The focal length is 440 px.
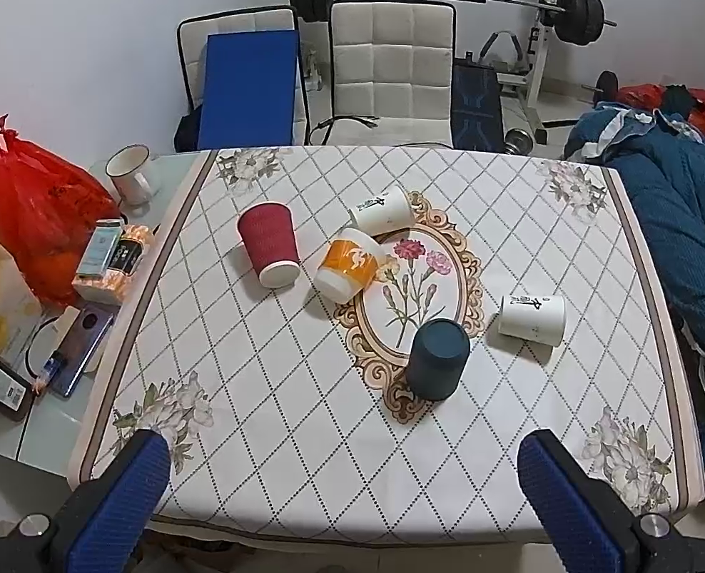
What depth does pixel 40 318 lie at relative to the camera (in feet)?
2.08

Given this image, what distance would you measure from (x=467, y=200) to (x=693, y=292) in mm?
934

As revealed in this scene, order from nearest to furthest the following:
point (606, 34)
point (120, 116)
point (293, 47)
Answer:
point (120, 116) → point (293, 47) → point (606, 34)

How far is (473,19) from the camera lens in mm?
2029

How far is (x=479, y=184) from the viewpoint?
78.4cm

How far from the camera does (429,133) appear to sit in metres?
1.39

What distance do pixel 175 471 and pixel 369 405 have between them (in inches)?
10.55

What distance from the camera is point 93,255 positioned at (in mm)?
628

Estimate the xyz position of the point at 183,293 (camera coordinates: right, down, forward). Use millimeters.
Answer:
(-267, 10, 659)

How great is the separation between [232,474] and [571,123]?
2.49m

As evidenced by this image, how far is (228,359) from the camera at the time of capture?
0.59 m

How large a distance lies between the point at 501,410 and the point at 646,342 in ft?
0.94

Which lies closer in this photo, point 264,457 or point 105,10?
point 264,457

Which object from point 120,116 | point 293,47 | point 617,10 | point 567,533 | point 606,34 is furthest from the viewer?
point 606,34

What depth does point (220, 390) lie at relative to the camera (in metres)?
0.56

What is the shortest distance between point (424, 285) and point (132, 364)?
0.46m

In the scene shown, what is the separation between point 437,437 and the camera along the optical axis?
0.52 metres

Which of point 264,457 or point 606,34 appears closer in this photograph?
point 264,457

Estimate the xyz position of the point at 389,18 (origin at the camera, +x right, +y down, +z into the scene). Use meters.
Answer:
(0.122, -0.842, 1.191)

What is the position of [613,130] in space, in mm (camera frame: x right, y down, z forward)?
(1111, -675, 1545)

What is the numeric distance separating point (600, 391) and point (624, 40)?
2.50 m

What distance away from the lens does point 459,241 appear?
2.304 feet

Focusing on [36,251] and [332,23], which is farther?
[332,23]
